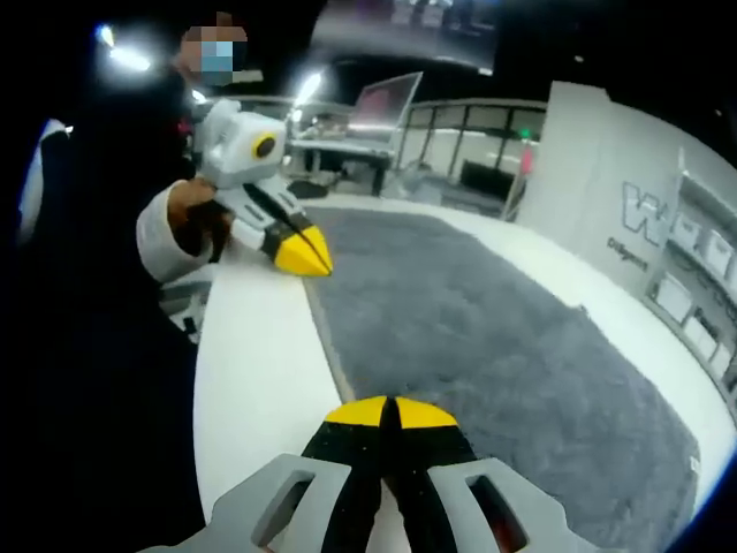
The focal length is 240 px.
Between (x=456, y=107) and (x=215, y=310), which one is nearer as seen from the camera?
(x=215, y=310)

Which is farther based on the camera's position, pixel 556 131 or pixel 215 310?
pixel 556 131

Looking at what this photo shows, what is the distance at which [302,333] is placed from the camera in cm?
15.5

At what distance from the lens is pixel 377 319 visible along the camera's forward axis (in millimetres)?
182

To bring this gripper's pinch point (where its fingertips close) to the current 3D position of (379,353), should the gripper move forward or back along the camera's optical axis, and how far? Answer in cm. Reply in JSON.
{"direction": "forward", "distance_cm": 2.4}

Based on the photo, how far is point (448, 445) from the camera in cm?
6.9

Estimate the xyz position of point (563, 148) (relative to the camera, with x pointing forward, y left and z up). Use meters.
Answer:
(1.794, -1.955, 1.514)

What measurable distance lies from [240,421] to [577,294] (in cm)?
51.9

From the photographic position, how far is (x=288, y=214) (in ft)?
0.693

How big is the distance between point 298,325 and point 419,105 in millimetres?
5891

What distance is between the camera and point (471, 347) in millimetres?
173

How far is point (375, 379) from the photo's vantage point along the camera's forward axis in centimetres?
13.3

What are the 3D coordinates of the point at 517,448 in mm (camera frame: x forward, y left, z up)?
(100, -75, -91)

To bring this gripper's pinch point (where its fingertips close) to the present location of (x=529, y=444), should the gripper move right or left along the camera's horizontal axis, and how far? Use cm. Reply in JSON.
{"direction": "right", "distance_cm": 7.4}

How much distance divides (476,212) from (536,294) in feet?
7.837

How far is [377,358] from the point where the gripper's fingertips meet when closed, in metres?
0.027

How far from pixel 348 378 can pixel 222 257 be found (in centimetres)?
18.7

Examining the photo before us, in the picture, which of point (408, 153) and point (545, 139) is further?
point (408, 153)

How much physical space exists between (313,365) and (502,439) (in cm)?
11.8

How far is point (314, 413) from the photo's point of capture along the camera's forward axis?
0.354 feet

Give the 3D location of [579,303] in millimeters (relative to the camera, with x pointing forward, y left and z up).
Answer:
(320, -335, -29)

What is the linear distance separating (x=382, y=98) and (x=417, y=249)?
55.5cm

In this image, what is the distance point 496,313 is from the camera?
22.4cm

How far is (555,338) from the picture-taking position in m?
0.206

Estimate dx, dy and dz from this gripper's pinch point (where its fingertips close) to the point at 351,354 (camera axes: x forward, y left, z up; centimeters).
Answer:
(1.9, 3.1, 1.4)

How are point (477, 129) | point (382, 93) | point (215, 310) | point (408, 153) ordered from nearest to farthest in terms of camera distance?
point (215, 310), point (382, 93), point (477, 129), point (408, 153)

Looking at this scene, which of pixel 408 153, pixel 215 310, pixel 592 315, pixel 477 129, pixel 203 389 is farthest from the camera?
pixel 408 153
